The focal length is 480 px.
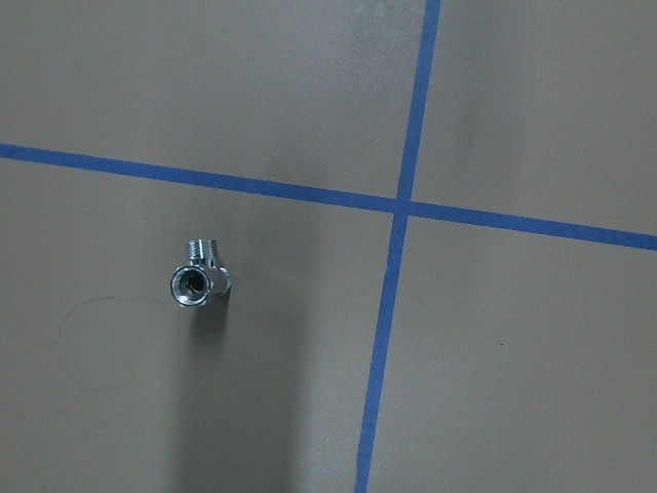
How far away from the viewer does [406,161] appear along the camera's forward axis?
0.328 meters

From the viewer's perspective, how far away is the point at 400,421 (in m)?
0.331

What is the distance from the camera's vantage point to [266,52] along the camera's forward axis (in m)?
0.332

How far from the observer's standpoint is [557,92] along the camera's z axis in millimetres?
324

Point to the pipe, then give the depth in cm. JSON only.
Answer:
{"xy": [199, 282], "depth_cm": 29.6}

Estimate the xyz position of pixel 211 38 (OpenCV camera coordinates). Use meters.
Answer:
(-0.081, -0.146, 0.334)

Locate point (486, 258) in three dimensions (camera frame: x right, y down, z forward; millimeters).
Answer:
(109, 9, 327)

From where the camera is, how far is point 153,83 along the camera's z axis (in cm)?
33.5

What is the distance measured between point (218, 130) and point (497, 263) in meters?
0.215

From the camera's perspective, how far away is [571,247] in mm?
325

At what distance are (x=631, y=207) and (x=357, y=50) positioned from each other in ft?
0.709

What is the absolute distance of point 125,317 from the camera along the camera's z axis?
1.107 feet

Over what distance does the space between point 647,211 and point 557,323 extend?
0.097m

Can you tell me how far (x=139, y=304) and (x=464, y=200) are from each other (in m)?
0.239

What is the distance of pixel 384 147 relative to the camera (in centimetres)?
32.9
